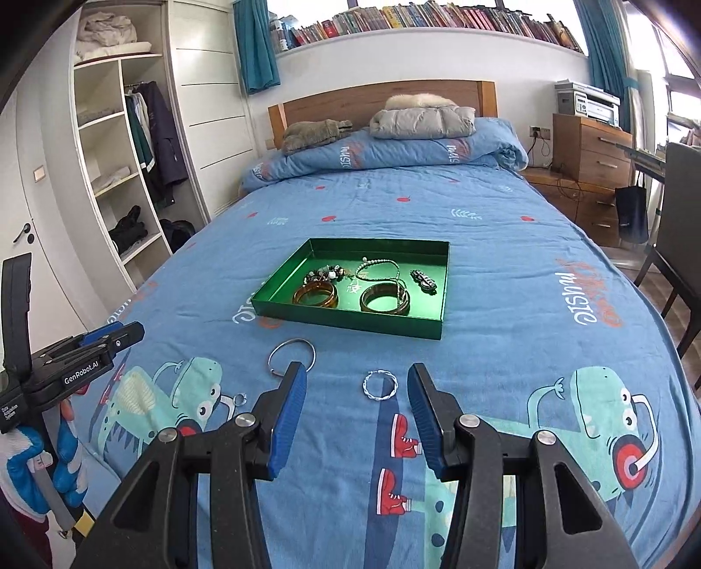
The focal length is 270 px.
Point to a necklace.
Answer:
[379, 266]

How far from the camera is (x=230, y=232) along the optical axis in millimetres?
855

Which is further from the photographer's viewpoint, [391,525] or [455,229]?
[455,229]

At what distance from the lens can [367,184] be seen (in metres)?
1.022

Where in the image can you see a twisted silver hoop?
(380, 384)

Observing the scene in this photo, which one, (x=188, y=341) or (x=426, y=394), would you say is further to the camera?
(x=188, y=341)

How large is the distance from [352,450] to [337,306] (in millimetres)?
231

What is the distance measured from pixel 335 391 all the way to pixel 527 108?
2.049m

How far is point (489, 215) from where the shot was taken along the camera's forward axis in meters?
0.661

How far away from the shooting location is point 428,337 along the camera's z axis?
342 millimetres

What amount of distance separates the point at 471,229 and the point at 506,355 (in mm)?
397

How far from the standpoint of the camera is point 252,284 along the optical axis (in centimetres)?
52.7

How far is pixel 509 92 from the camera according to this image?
1.182 m

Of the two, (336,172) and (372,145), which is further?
(336,172)

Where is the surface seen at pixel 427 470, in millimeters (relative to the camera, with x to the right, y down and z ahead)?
(69, 167, 218)

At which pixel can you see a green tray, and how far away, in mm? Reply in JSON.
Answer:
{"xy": [350, 323], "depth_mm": 374}

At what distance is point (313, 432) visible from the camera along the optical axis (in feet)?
0.883

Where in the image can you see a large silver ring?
[292,350]

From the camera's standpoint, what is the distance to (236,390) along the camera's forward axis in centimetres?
32.9

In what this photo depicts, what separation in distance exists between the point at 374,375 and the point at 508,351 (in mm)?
176

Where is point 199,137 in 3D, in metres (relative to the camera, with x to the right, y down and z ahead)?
(-0.972, -0.993, 1.234)
